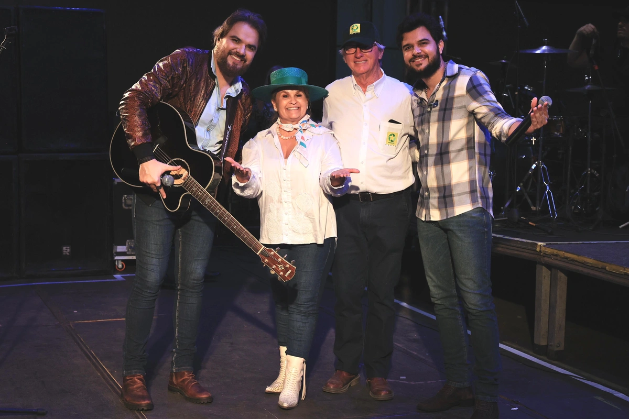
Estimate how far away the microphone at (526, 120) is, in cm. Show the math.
Edges: (550, 97), (505, 143)
Real size parallel to the image plane ≈ 26.8 cm
Size in pixels = √((550 - 505)² + (143 - 97)²) = 64 px
Focal length ≈ 660 px
Distance = focal length × real size / size in pixels = 660 × 26.8 / 64 = 276.4 cm
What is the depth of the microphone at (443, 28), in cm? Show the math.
Edges: (439, 15), (446, 40)
Real size parallel to the image plane ≈ 13.3 cm
Size in pixels = √((446 - 439)² + (40 - 15)²) = 26 px
Distance = focal length × real size / size in pixels = 660 × 13.3 / 26 = 337.6 cm
